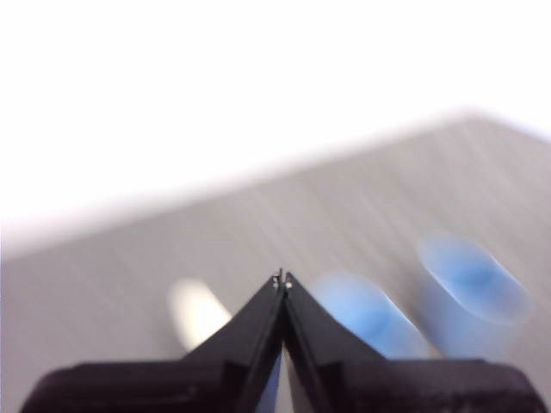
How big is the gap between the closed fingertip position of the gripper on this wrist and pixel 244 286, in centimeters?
45.7

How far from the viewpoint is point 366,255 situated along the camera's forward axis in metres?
0.62

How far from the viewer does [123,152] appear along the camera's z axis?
700 mm

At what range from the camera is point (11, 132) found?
60.5 centimetres

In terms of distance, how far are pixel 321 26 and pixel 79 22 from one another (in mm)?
407

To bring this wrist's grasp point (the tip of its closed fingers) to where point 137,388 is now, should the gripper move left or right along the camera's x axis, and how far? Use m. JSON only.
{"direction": "left", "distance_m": 0.020}

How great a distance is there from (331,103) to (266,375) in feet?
2.62

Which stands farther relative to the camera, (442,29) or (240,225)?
(442,29)

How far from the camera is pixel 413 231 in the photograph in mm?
661

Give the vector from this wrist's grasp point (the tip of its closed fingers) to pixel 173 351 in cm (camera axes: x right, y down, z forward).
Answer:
(-13.4, 14.7, 35.7)

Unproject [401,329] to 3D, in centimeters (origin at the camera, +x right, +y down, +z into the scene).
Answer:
(11.4, 11.8, 37.5)

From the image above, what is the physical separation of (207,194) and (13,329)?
0.38 metres

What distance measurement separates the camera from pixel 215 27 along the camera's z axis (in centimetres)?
64.9

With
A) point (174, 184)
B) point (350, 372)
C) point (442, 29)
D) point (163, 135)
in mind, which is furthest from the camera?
point (442, 29)

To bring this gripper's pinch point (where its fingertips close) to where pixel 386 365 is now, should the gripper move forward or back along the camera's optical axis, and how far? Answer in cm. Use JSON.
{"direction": "back", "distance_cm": 6.7}

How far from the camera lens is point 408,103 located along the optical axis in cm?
93.0

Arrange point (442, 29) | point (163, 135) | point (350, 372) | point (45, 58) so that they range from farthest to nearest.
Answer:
point (442, 29)
point (163, 135)
point (45, 58)
point (350, 372)

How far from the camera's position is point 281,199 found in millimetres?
748

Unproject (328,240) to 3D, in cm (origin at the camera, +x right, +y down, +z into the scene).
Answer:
(7.7, 5.6, 64.8)

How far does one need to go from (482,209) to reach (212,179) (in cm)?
51.9

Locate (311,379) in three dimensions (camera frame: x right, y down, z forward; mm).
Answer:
(6, 35, 79)

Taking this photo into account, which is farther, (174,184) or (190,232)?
(174,184)

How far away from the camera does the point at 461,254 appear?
43.8cm

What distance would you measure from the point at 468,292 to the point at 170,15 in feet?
1.88

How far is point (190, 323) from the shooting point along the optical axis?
45.6 centimetres

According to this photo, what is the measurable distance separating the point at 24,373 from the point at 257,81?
1.893 ft

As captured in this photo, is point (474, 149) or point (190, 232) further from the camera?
point (474, 149)
